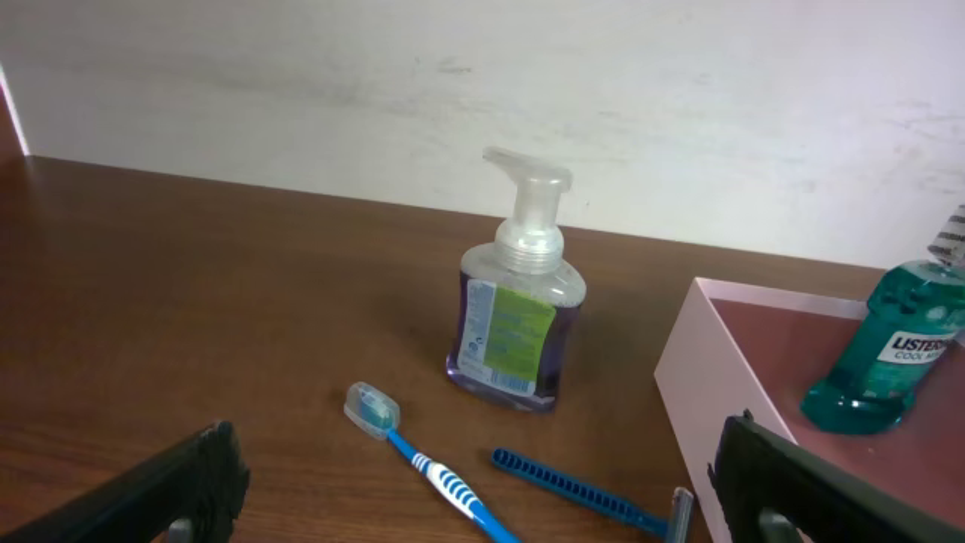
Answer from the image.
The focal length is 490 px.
The left/right gap between the gripper fingers and the blue-and-white toothbrush at pixel (370, 406) measures 7 cm to the left.
The bottle at pixel (523, 288) is located 20 cm from the end effector's fingertips.
In the gripper's forward direction, the gap from the tips to the blue-and-white toothbrush at pixel (370, 406) measures 16 cm.
